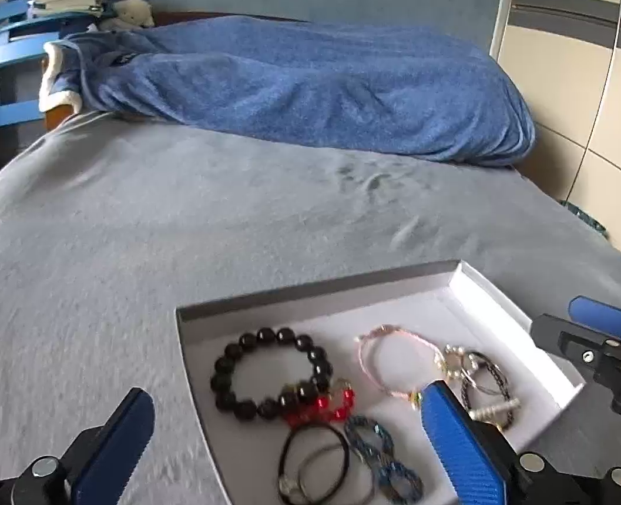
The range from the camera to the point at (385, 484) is 18 cm.
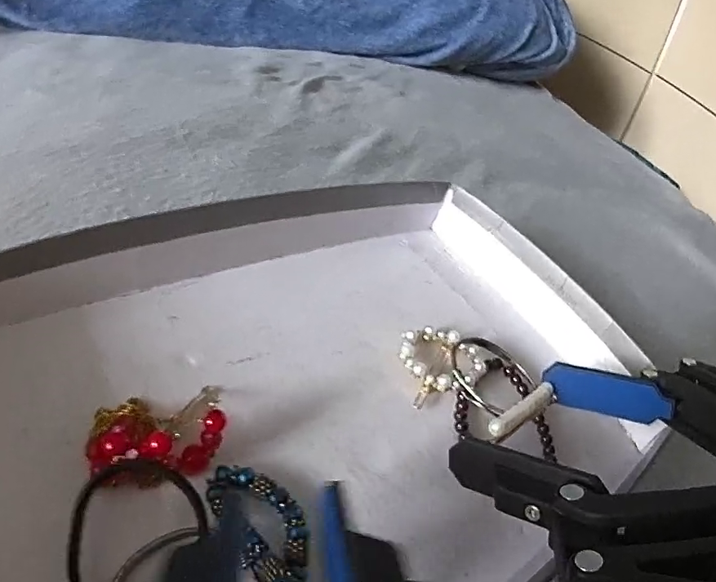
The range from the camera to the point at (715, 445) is 15 cm.
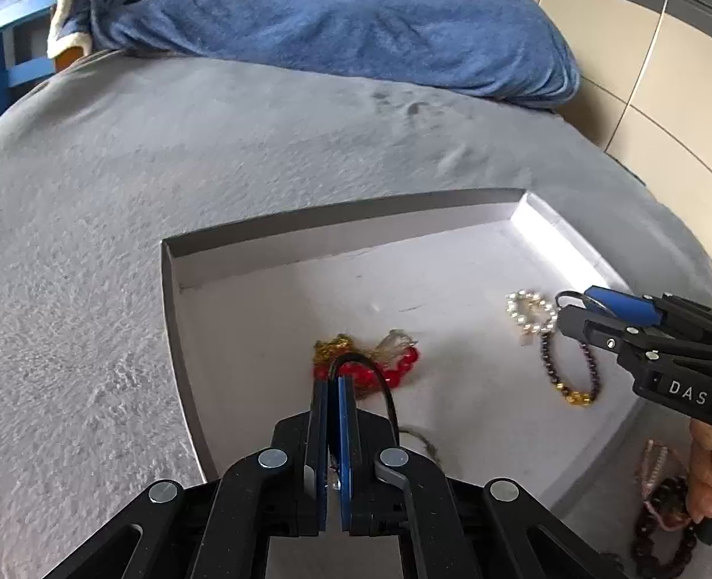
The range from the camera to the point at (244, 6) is 59 cm.
